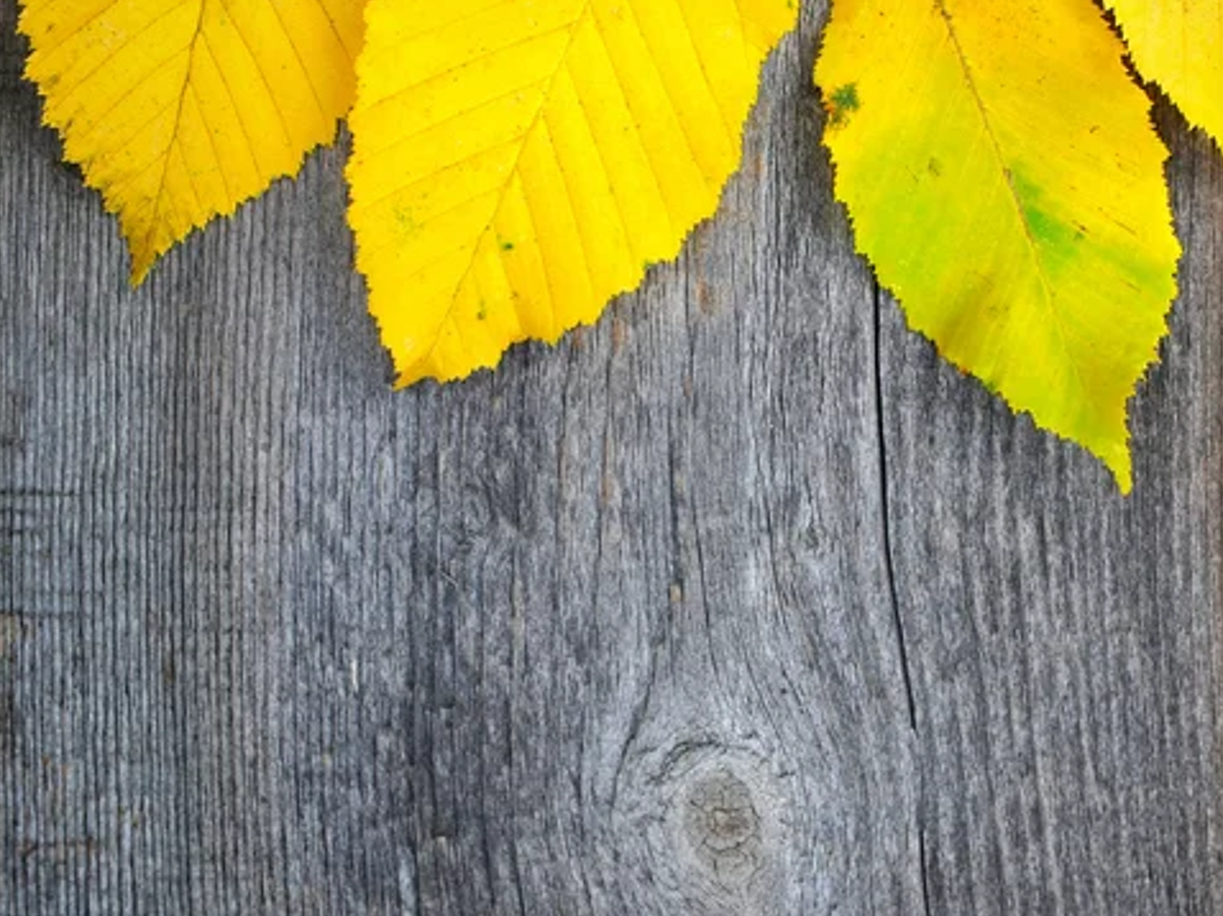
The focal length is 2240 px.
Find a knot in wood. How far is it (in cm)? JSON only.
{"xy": [710, 825], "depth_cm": 29.3}
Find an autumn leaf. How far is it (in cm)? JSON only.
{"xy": [1001, 170], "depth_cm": 27.1}
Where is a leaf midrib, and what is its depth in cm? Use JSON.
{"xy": [999, 159], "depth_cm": 27.1}
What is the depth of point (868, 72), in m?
0.274
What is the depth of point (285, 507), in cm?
29.2
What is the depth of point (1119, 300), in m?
0.270
